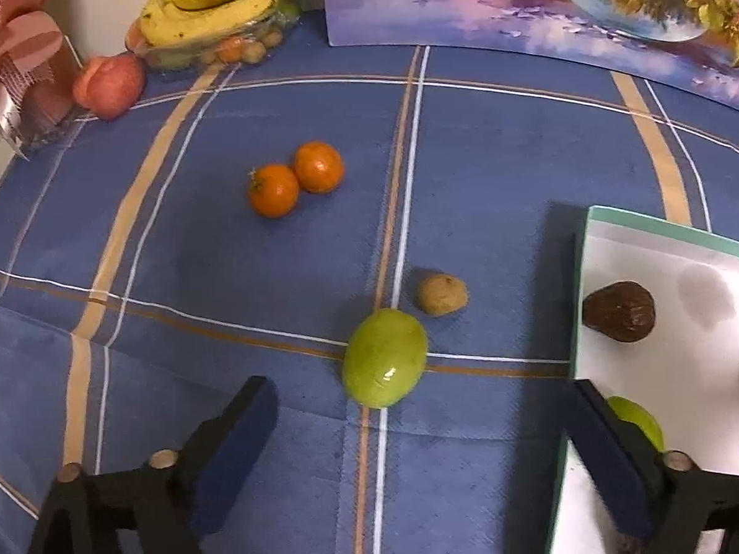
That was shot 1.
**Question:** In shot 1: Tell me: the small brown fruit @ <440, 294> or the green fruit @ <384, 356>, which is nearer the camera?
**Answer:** The green fruit

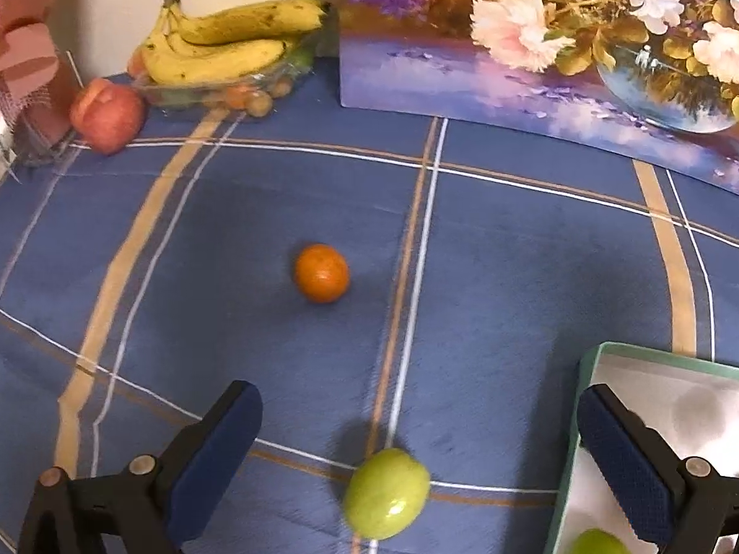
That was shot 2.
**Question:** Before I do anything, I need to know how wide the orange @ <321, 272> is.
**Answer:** 0.035 m

